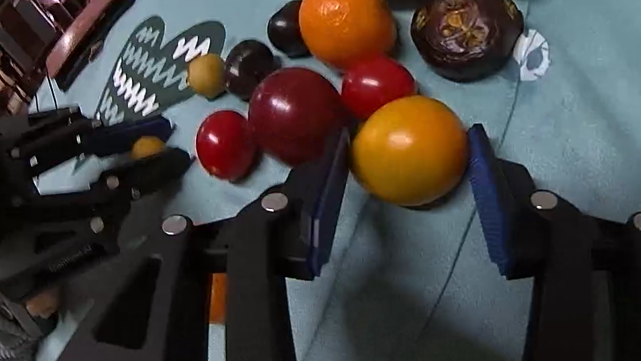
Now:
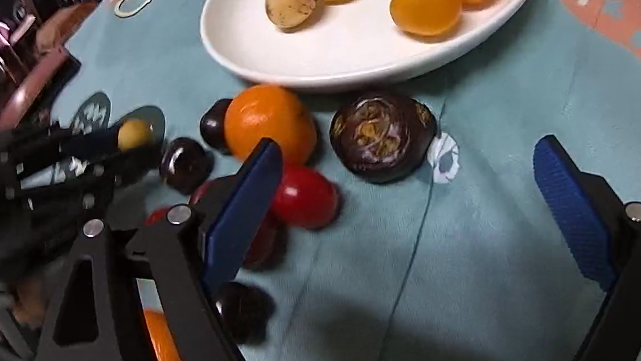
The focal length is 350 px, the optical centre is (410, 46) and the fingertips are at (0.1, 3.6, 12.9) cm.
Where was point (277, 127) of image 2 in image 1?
[356, 13]
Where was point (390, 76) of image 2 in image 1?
out of view
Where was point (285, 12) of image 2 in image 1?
out of view
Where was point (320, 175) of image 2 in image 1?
[401, 67]
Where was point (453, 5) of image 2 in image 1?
out of view
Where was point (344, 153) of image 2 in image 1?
[428, 45]
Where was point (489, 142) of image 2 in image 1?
[577, 44]
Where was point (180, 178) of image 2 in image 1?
[244, 81]
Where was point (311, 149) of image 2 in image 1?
[391, 41]
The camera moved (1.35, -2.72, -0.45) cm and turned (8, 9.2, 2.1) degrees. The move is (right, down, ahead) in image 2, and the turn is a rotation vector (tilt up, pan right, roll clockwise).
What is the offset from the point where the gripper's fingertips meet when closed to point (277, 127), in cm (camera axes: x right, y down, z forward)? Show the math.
Same point in image 1: (356, 13)
Lens distortion: too large to triangulate
Depth: about 14.1 cm
Right of the camera: about -5.8 cm
Down from the camera: about 3.5 cm
Offset = (right, down, depth) - fingertips = (-5.8, 3.5, 14.1) - (0.1, 3.6, 12.9) = (-5.9, -0.1, 1.2) cm
If I closed now, would that point be between the fingertips? no
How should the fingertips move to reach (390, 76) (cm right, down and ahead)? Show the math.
Same point in image 1: out of view, so can't triangulate
Depth: about 15.9 cm
Right of the camera = (x - centre x) * depth / focal length = (390 - 410) * 15.9 / 350 = -0.9 cm
Down from the camera = (y - centre y) * depth / focal length = (76 - 46) * 15.9 / 350 = 1.4 cm
Offset = (right, down, depth) - fingertips = (-0.9, 1.4, 15.9) - (0.1, 3.6, 12.9) = (-1.0, -2.2, 3.0) cm
If I closed now, would that point be between the fingertips? no
